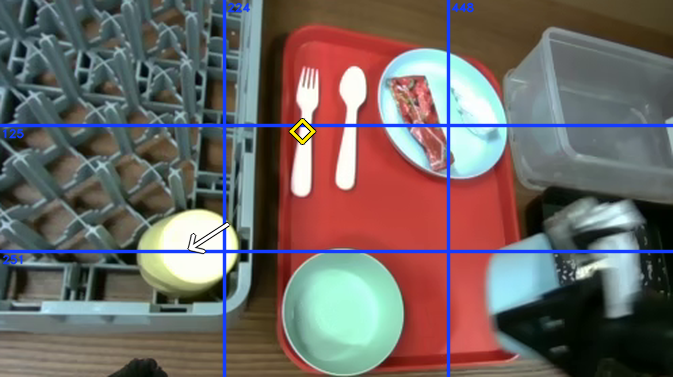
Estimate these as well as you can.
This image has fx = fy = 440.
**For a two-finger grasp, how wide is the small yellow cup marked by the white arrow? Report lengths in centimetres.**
Roughly 7.8cm.

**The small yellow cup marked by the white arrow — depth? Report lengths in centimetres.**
Roughly 32.9cm.

